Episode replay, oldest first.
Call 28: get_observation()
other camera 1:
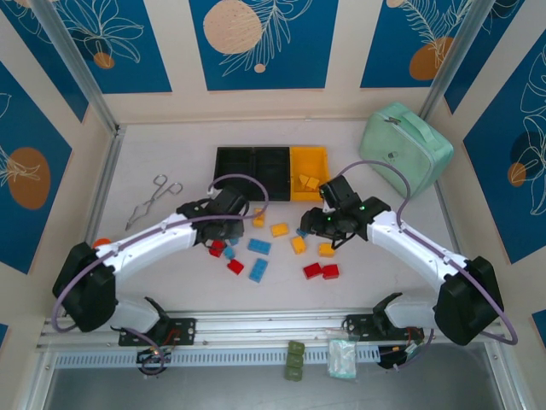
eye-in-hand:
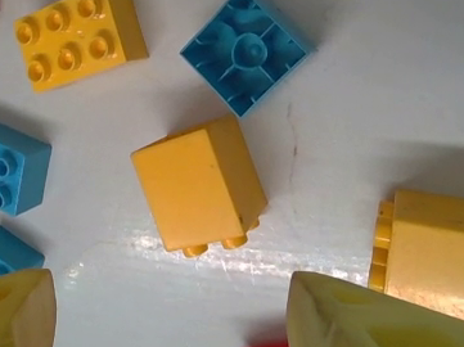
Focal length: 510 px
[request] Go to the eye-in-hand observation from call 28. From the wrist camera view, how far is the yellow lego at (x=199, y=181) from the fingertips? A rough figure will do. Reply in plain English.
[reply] The gap between the jaw tips and the yellow lego at (x=199, y=181) is about 0.08 m.
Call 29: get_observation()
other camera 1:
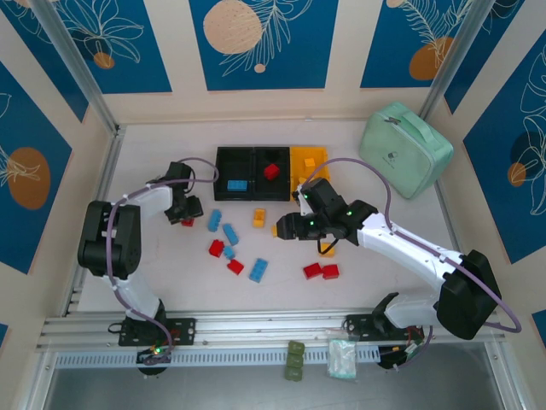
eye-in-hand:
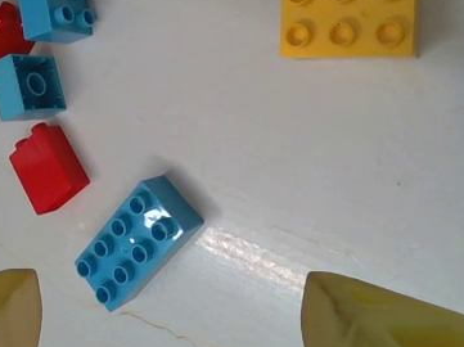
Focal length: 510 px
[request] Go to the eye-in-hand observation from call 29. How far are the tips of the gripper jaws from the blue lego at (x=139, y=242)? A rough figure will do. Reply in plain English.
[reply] Distance from the fingertips to the blue lego at (x=139, y=242): 0.14 m.
